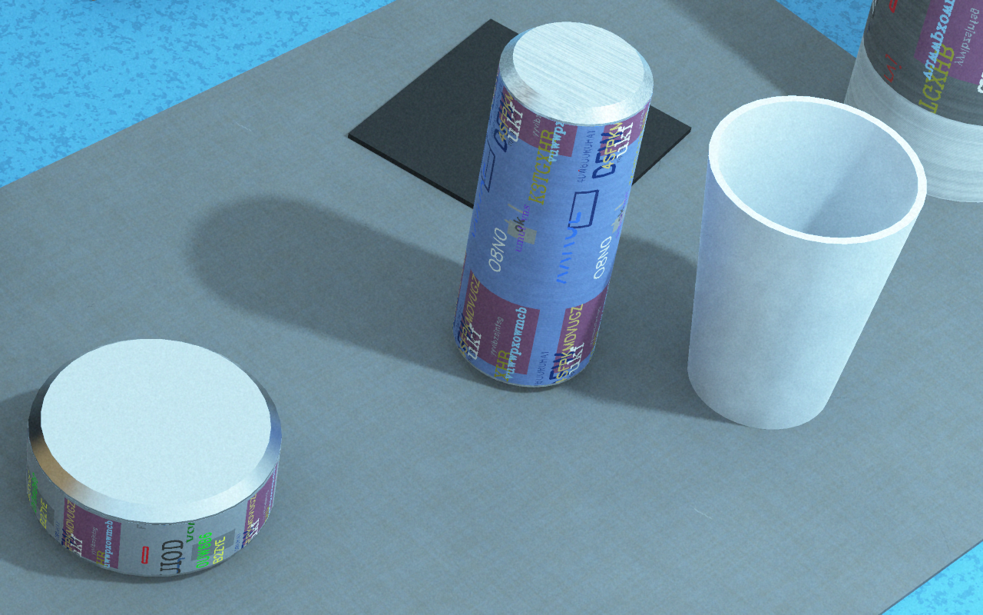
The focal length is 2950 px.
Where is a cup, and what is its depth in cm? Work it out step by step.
Position in the image: (782, 279)
Opposite edges: (704, 402), (848, 106)
Span in pixels = sqrt((848 - 704)^2 + (402 - 106)^2) = 329 px
Real span: about 12.0 cm
Distance = focal length * real span / span in pixels = 2950 * 12.0 / 329 = 107.6 cm
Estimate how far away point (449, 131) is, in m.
1.17
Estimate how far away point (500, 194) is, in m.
1.02
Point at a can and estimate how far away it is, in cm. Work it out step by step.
Position in the image: (152, 457)
Opposite edges: (28, 442), (276, 473)
Span in pixels = sqrt((276 - 28)^2 + (473 - 442)^2) = 250 px
Real span: about 8.3 cm
Distance = focal length * real span / span in pixels = 2950 * 8.3 / 250 = 97.9 cm
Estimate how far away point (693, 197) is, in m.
1.16
